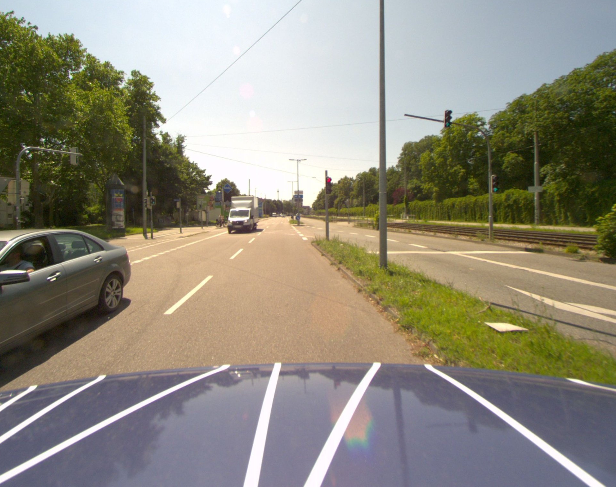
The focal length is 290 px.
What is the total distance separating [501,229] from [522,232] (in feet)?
6.66

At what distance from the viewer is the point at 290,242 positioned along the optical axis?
17.2 metres

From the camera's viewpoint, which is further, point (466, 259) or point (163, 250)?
point (163, 250)

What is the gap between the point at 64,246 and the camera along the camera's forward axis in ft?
12.7

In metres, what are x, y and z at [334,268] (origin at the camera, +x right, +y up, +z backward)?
(0.69, -0.69, -8.50)

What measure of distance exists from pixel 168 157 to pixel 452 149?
45318 millimetres

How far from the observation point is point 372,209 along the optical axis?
7096cm

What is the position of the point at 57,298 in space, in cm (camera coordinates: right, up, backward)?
(-314, -69, -341)

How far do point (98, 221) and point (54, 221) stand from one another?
9400 mm

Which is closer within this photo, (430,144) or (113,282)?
(113,282)

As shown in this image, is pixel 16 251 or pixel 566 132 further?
pixel 566 132

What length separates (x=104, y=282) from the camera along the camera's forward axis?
4374mm

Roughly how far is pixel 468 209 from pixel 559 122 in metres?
14.5

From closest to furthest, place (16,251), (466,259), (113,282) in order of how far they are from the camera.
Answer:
(16,251) → (113,282) → (466,259)

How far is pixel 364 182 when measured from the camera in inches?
3014

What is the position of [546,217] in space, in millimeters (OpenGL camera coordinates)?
(19550, 2290, -26521)

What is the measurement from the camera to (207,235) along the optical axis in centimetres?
2342

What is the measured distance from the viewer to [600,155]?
921 inches

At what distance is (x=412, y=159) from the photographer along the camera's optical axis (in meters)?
60.1

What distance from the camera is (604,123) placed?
22.2 metres

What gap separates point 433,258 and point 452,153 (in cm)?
3772

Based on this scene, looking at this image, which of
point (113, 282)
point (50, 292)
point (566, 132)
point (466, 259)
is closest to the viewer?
point (50, 292)

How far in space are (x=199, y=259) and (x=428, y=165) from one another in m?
41.2
